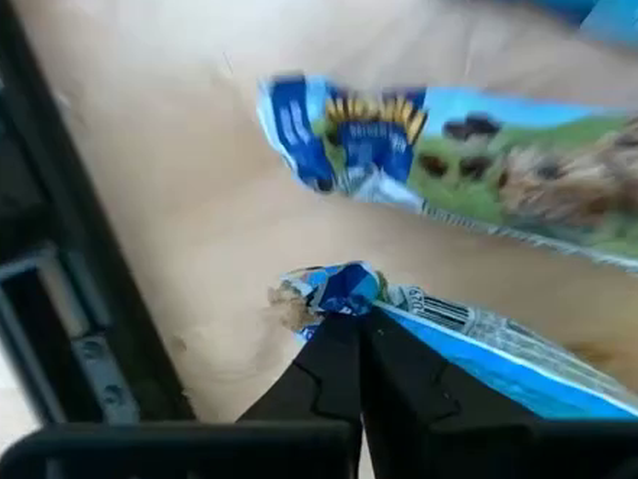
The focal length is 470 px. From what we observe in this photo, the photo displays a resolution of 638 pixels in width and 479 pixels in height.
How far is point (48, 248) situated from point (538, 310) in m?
0.186

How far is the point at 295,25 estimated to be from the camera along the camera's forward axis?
0.149m

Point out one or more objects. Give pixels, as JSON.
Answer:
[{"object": "blue-silver granola bar", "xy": [476, 350]}]

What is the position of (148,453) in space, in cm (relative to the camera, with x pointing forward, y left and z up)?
(3.5, 1.3, -1.6)

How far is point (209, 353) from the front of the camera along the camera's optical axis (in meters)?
0.207

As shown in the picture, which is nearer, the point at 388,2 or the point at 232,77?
the point at 388,2

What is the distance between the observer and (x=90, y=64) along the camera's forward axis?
0.592 feet

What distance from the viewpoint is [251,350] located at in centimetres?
19.8

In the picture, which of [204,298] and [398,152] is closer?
[398,152]

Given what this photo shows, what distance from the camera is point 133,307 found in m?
0.205

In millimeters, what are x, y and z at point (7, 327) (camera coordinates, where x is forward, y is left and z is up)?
(213, 145, -41)

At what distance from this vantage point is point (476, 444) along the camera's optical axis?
0.047 m

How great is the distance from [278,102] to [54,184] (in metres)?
0.089

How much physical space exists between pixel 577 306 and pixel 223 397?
0.489 ft

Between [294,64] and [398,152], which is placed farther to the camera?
[294,64]

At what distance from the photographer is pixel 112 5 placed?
16.9cm

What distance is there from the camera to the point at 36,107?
165 millimetres

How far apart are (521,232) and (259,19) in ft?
0.345
